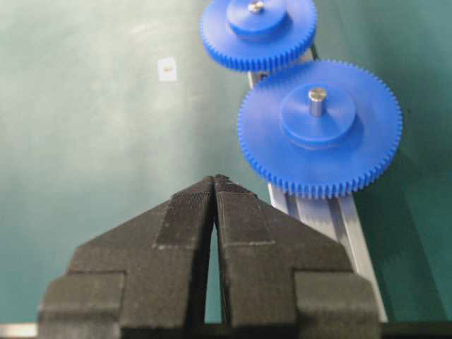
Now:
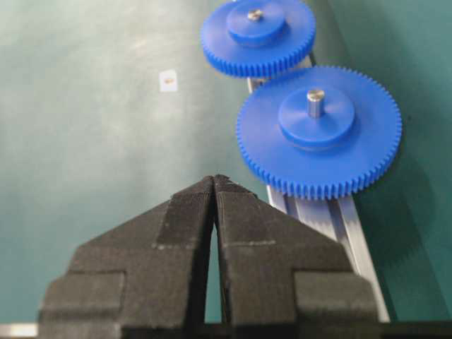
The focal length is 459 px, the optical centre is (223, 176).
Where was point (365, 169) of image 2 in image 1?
[365, 169]
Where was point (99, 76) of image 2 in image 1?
[97, 64]
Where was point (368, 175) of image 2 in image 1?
[368, 175]
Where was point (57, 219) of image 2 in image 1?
[59, 213]
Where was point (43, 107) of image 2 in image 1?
[41, 96]
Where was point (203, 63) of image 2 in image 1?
[203, 53]
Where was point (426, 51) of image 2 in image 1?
[429, 42]
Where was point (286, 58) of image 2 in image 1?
[287, 53]
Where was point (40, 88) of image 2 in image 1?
[37, 76]
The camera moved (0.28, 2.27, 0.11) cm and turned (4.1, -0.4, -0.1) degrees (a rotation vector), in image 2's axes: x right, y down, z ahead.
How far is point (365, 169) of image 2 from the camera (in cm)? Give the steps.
In image 1: (365, 169)
Lens distortion: small
Without the rotation = (365, 169) rotated by (-4.1, 0.4, 0.1) degrees = (369, 202)
Shift in y = 202 - 169 = 33 px
Pixels from centre = 202 - 176 = 26 px
Depth = (focal length × move down - pixels from centre × move ahead) / shift = (459 × 2.27 - 26 × 0.11) / 33 = (1041.93 - 2.86) / 33 = 1039.07 / 33 = 31.5 cm
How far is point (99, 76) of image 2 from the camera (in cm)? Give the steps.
In image 1: (97, 64)
Lens distortion: small
Without the rotation = (97, 64) rotated by (-4.1, 0.4, 0.1) degrees = (102, 98)
Shift in y = 98 - 76 = 22 px
Pixels from centre = 98 - 176 = -78 px
Depth = (focal length × move down - pixels from centre × move ahead) / shift = (459 × 2.27 - (-78) × 0.11) / 22 = (1041.93 - (-8.58)) / 22 = 1050.51 / 22 = 47.8 cm
